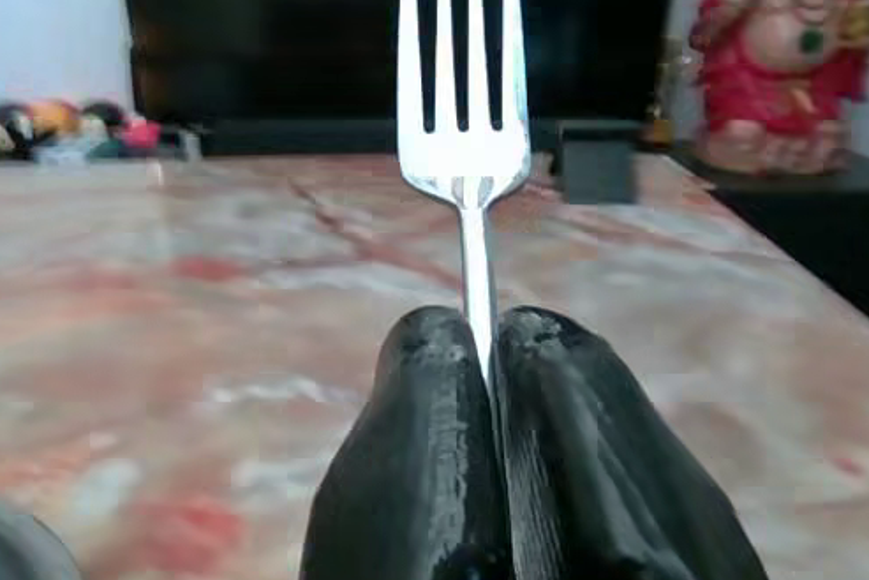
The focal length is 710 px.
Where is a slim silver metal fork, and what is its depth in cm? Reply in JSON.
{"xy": [467, 170], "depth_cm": 12.4}
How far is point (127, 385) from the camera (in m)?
0.344
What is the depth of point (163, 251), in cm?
51.4
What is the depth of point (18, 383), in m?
0.349
